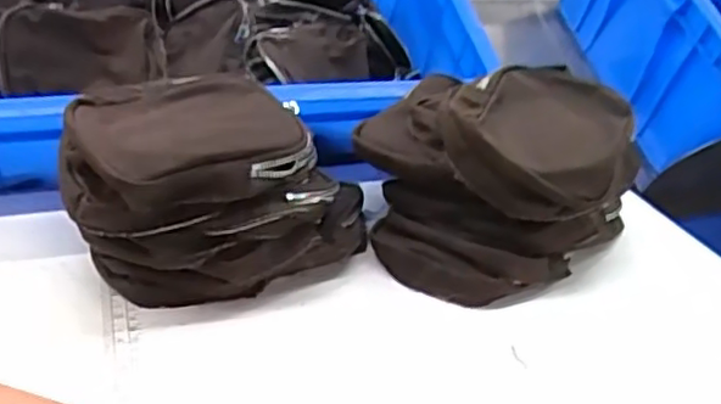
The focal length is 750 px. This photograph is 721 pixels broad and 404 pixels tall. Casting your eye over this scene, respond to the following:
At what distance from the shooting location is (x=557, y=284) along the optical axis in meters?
0.527

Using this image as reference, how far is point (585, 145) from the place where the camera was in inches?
20.57

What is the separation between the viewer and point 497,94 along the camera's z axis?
56.1 cm

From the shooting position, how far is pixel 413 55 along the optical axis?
0.826 meters

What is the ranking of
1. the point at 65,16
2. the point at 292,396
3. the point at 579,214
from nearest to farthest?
the point at 292,396, the point at 579,214, the point at 65,16

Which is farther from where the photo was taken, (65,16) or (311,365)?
(65,16)

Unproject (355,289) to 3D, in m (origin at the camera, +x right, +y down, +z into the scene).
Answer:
(-0.004, 0.059, 0.507)

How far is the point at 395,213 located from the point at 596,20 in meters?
0.605

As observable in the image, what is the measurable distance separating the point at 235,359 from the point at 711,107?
0.641m

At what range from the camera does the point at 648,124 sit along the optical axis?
0.904m

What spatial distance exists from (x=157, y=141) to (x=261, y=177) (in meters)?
0.065

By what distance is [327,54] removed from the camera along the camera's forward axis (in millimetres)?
727

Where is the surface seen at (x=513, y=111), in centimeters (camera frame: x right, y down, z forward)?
(11.4, -6.8, 55.7)

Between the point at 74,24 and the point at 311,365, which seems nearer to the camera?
the point at 311,365

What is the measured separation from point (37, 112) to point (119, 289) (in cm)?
16.3

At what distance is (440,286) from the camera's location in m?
0.505

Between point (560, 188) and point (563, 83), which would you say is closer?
point (560, 188)

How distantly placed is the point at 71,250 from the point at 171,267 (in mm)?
111

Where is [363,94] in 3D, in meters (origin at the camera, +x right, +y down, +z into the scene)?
(0.003, -0.093, 0.642)

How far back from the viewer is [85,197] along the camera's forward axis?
1.491 ft

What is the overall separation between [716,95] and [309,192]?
1.802 ft

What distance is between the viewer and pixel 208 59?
0.657 meters

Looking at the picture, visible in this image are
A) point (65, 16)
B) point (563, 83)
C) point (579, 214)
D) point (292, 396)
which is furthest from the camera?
point (65, 16)
